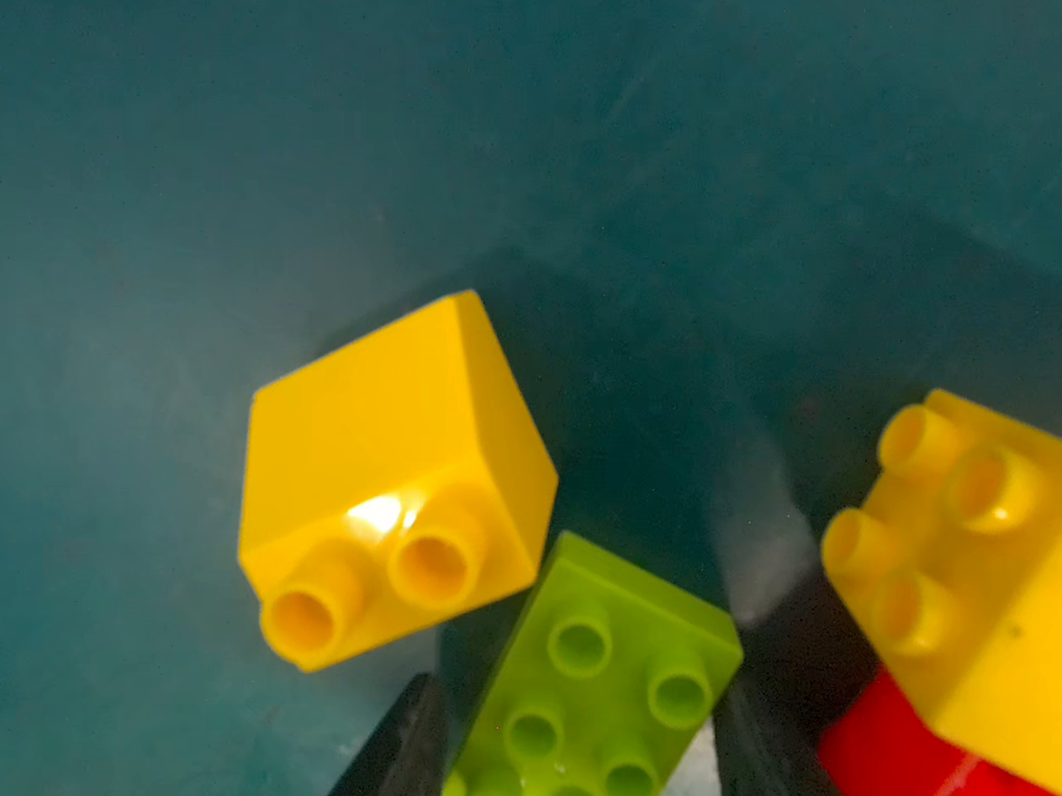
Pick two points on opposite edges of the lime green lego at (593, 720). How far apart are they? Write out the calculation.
True size ~ 3.0 cm
Edge pixels: (494, 672), (679, 762)
Size in the image = sqrt((679 - 494)**2 + (762 - 672)**2) = 206 px
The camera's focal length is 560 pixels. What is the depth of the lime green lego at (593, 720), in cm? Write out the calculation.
Distance from the camera = focal length * true size / size in the image = 560 * 3.0 / 206 = 8.2 cm
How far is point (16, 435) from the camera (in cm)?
9.6
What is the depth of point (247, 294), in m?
0.089
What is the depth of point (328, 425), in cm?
7.2
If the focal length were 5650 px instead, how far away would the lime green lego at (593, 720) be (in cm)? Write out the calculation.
Distance from the camera = focal length * true size / size in the image = 5650 * 3.0 / 206 = 82.3 cm
